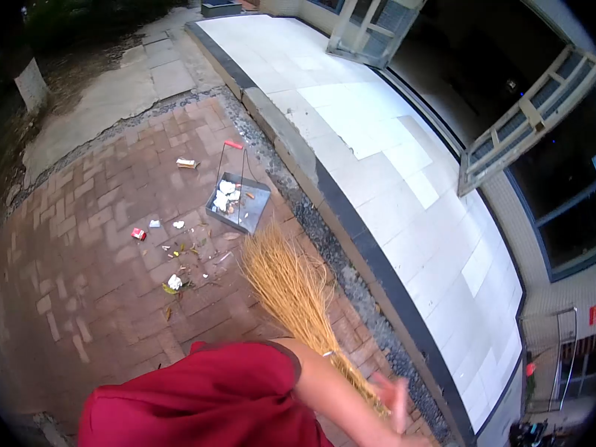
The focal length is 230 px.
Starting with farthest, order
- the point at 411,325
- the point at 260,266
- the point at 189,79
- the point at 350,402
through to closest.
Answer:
the point at 189,79 > the point at 411,325 > the point at 260,266 > the point at 350,402

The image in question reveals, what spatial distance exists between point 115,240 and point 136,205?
0.27m

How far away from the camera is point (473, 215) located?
1.78m

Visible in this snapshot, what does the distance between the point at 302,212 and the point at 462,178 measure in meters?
1.68

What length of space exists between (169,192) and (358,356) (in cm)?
155.7

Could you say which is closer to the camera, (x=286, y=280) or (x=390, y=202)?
(x=286, y=280)

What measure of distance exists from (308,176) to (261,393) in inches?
53.19

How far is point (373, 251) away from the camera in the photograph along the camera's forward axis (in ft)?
4.39

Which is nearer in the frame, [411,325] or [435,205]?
[411,325]

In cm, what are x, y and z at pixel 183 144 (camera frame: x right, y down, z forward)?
(-84.2, -58.4, 146.4)

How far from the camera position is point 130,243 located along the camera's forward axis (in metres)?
1.10

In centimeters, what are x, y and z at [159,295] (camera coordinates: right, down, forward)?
(-76.8, 40.0, 105.9)

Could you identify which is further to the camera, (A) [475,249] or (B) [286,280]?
(A) [475,249]

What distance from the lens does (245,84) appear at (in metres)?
1.63

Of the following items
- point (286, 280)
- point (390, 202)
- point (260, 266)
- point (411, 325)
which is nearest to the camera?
point (286, 280)

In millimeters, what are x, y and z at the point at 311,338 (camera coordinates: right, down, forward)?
(31, 264, 481)

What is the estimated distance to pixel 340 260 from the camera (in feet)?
4.63

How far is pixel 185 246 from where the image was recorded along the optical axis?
1.21m

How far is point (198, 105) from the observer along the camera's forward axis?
5.352ft

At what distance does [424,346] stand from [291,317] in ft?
3.93

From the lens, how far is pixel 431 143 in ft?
6.32

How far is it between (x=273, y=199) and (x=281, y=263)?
73.8 centimetres

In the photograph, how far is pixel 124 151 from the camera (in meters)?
1.28
